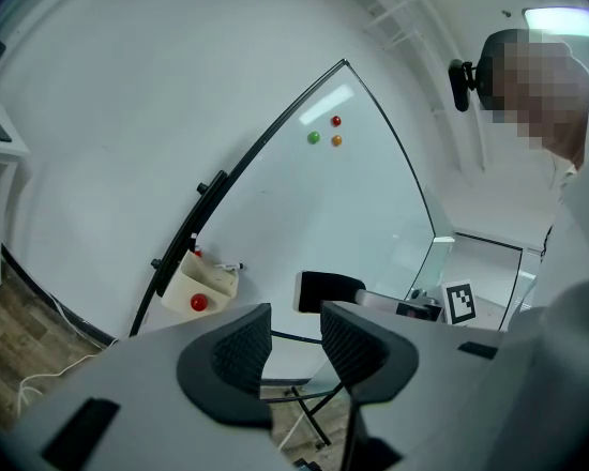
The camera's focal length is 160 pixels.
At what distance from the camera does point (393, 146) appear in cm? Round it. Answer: 54 centimetres.
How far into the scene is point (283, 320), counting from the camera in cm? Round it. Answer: 48 centimetres.
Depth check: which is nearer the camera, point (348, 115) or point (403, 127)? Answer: Point (348, 115).
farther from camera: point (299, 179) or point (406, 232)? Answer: Point (406, 232).
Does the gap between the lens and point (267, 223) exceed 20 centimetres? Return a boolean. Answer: True
